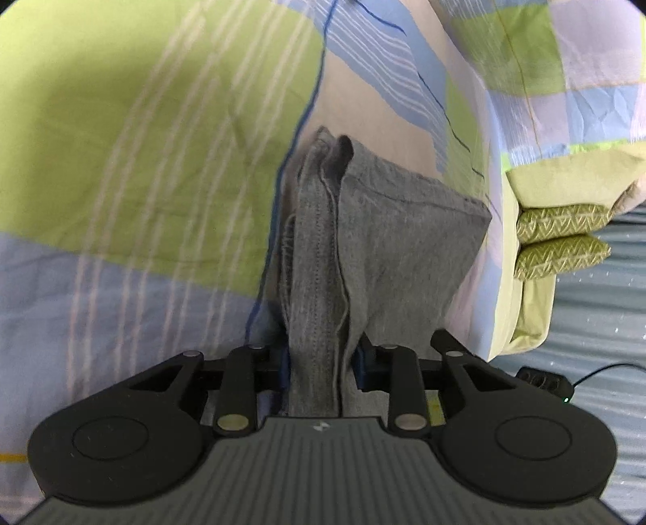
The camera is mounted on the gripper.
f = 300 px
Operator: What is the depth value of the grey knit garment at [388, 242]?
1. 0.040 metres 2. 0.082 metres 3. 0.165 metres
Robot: 3.
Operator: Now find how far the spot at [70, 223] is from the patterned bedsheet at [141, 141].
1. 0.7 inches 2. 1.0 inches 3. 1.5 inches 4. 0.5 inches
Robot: 3.
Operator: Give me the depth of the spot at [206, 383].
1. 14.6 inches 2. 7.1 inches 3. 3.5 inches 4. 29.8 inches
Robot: 3.
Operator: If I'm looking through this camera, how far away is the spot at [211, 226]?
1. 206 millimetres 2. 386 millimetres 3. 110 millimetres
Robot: 3.
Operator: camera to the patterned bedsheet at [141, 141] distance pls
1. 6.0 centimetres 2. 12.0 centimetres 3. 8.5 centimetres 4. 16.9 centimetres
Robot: 3.
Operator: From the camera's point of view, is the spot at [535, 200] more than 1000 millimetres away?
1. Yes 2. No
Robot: 2.
